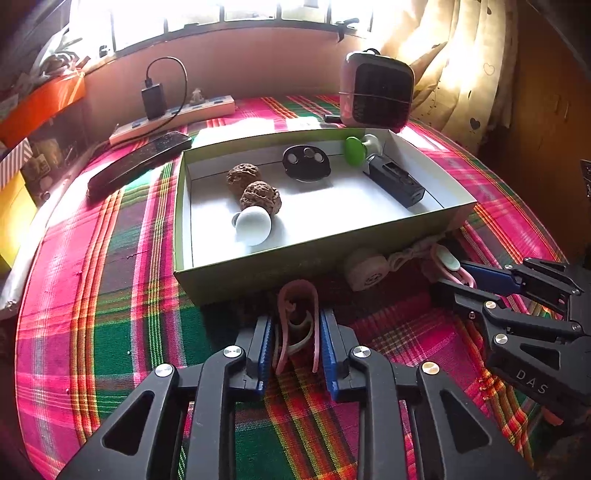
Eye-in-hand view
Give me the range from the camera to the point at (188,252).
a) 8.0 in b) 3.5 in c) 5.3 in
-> c) 5.3 in
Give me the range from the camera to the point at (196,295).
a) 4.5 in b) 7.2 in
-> a) 4.5 in
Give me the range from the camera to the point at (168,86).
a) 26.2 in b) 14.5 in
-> b) 14.5 in
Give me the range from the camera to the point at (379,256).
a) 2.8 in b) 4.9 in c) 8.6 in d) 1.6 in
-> b) 4.9 in
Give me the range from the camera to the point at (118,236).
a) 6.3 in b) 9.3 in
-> a) 6.3 in
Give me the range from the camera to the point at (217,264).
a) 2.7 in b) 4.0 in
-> b) 4.0 in
